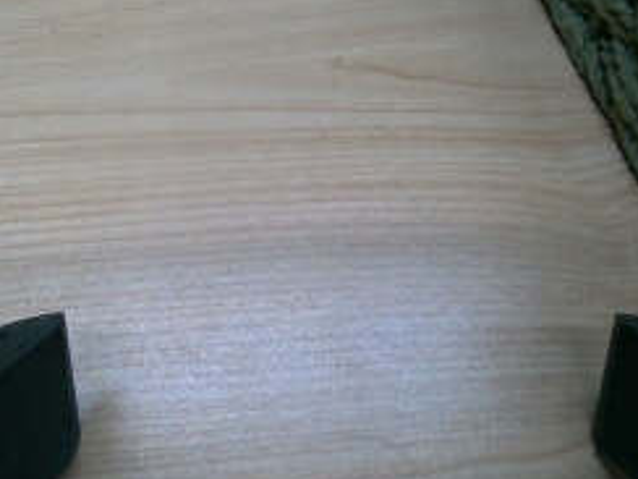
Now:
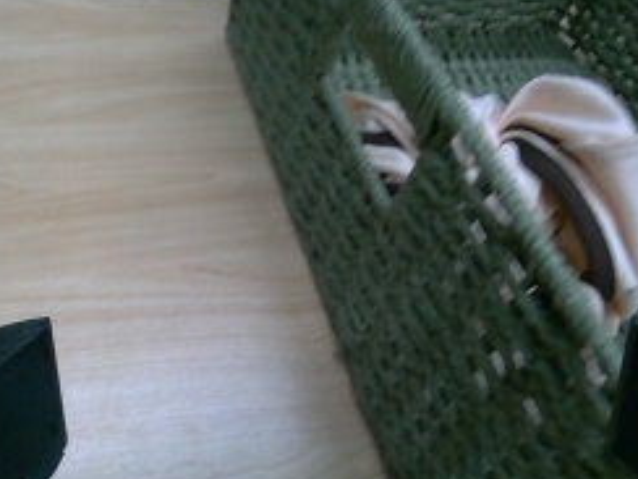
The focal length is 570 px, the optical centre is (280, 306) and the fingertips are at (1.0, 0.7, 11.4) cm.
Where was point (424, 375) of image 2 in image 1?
out of view
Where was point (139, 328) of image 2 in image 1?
[252, 165]
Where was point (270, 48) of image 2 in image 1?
out of view
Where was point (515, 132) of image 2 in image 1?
out of view
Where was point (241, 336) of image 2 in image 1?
[450, 185]
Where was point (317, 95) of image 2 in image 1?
out of view
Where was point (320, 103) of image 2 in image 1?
out of view
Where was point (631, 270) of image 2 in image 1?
out of view
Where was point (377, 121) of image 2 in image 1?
out of view
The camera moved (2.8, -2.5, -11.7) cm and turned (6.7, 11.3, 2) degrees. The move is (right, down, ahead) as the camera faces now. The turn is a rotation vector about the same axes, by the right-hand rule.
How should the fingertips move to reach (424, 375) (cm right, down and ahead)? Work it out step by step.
In image 1: out of view, so can't triangulate
Depth by eye ≈ 18.6 cm
Right of the camera = (x - centre x) × depth / focal length = (424 - 280) × 18.6 / 570 = 4.7 cm
Down from the camera = (y - centre y) × depth / focal length = (375 - 306) × 18.6 / 570 = 2.3 cm
Offset = (right, down, depth) - fingertips = (4.7, 2.3, 18.6) - (1.0, 0.7, 11.4) = (3.7, 1.6, 7.2) cm
Between the fingers? no
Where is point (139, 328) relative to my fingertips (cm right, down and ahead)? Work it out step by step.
In image 1: (252, 165)
Lens distortion: small
Without the rotation = (252, 165) rotated by (-6.7, -11.3, -2) degrees = (135, 234)
Disparity in y = 234 - 328 = -94 px
Pixels from centre = 234 - 306 = -72 px
Depth = (focal length × move down - pixels from centre × move ahead) / disparity = (570 × (-2.5) - (-72) × (-11.7)) / (-94) = (-1425 - 842.4) / (-94) = -2267.4 / (-94) = 24.1 cm
Right of the camera = (x - centre x) × depth / focal length = (139 - 280) × 24.1 / 570 = -6.0 cm
Down from the camera = (y - centre y) × depth / focal length = (328 - 306) × 24.1 / 570 = 0.9 cm
Offset = (right, down, depth) - fingertips = (-6.0, 0.9, 24.1) - (1.0, 0.7, 11.4) = (-7.0, 0.2, 12.7) cm
Between the fingers? no
